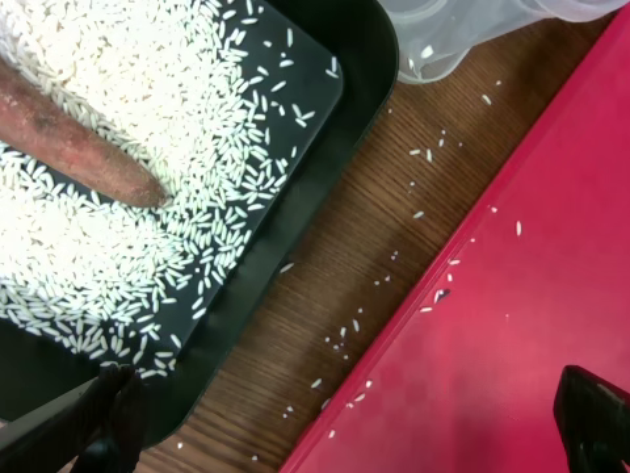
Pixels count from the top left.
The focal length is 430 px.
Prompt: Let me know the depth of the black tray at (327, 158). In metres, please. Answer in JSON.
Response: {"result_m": 0.176}

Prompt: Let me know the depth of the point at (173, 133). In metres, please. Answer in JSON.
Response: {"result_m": 0.178}

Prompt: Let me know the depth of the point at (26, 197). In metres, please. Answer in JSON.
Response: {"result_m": 0.172}

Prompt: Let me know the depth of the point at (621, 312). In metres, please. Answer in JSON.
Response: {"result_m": 0.237}

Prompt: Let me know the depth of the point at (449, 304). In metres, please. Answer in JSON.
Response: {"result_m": 0.215}

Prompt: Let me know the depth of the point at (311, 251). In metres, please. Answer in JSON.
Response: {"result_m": 0.201}

